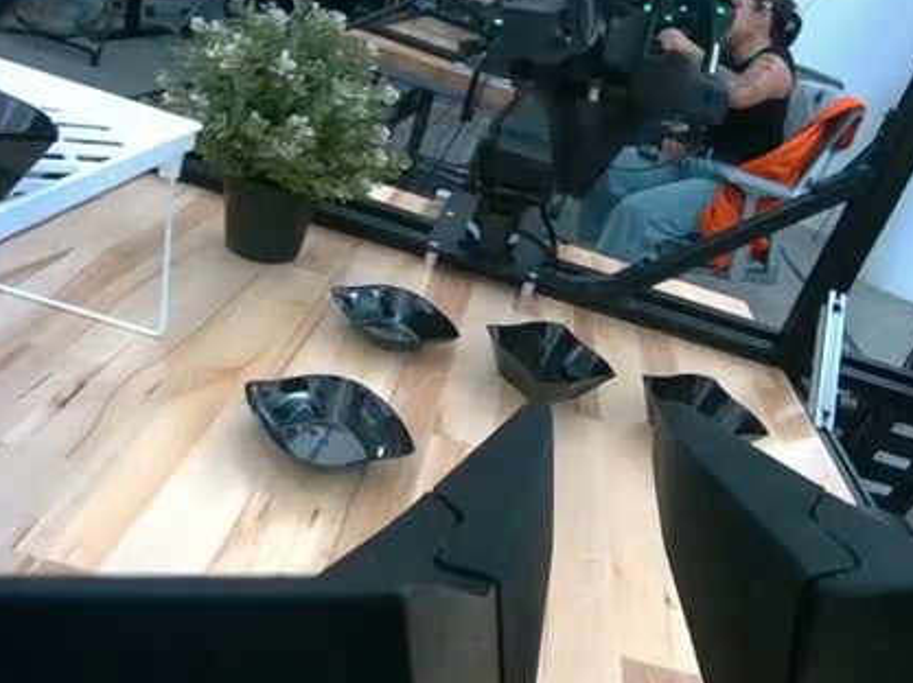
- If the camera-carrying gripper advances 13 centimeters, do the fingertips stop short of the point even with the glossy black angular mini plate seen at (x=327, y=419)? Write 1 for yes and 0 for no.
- 1
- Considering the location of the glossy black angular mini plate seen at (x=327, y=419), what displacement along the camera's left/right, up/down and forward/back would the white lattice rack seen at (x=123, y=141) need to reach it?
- 10.5 centimeters right, 16.6 centimeters down and 4.4 centimeters forward
